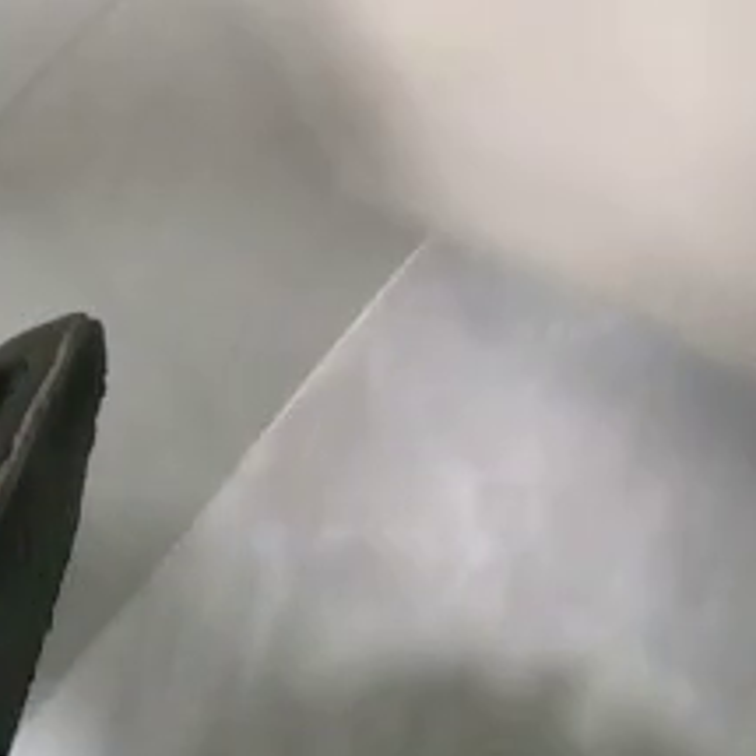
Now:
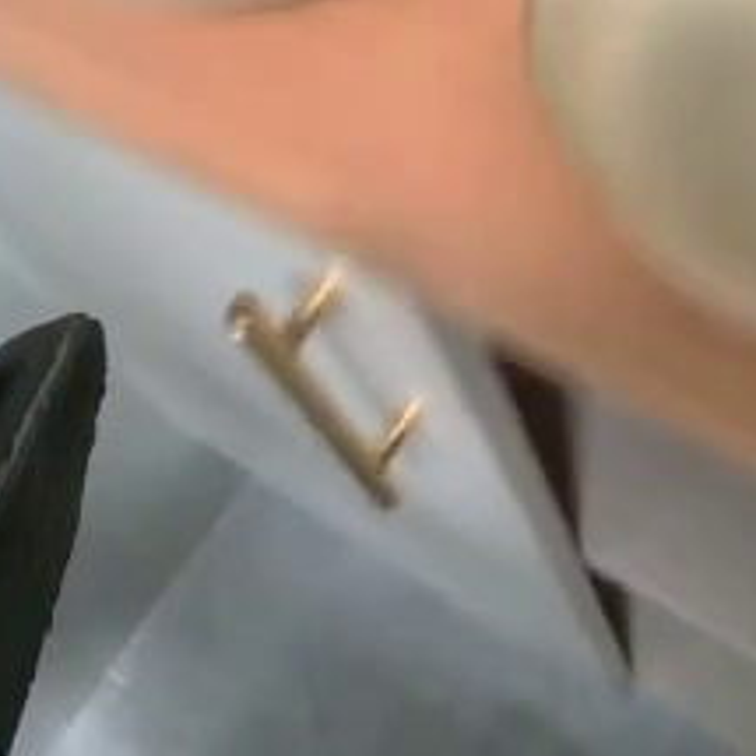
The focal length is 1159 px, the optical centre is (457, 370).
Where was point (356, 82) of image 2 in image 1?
out of view
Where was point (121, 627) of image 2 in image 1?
[270, 394]
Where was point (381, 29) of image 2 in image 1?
out of view
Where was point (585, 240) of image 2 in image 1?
out of view
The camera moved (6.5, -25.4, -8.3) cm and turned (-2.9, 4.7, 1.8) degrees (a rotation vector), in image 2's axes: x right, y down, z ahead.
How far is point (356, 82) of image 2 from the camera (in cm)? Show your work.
In image 1: out of view, so can't triangulate
Estimated depth ≈ 24.6 cm
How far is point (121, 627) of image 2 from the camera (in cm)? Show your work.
In image 1: (270, 394)
Lens distortion: small
Without the rotation = (270, 394) rotated by (2.9, -4.7, -1.8) degrees = (171, 343)
Parallax in y = 343 − 627 = -284 px
Pixels from centre = 343 − 370 = -27 px
Depth = (focal length × move down − pixels from centre × move ahead) ÷ parallax = (1159 × (-25.4) − (-27) × (-8.3)) ÷ (-284) = (-29438.6 − 224.1) ÷ (-284) = -29662.7 ÷ (-284) = 104.4 cm
